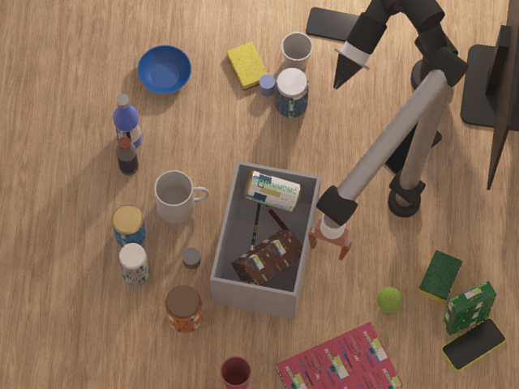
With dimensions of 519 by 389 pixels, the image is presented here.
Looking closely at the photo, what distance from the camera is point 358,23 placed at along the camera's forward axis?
405.8 centimetres

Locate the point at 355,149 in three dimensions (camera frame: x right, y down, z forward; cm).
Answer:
(23.5, -11.0, 435.1)

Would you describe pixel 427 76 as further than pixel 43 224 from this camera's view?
No

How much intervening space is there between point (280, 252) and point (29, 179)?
66.8cm

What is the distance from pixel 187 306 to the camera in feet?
13.38

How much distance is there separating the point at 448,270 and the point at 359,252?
0.22m

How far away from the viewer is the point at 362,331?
4145 mm

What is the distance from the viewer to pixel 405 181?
414.0cm

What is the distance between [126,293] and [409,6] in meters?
0.96

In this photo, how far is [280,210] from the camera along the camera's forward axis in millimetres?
4289

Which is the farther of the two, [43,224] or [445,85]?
[43,224]

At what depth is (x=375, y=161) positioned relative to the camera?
369.3cm

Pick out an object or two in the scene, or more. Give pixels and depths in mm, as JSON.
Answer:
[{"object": "box", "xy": [268, 258], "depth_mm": 4092}, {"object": "bowl", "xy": [164, 69], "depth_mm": 4429}]

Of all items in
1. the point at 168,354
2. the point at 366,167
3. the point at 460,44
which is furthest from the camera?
the point at 460,44

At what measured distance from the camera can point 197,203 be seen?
14.105ft

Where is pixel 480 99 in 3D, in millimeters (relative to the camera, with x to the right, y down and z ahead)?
(546, -235, 4390)

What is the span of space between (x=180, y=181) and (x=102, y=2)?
0.56m

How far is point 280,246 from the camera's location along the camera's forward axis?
410.3cm
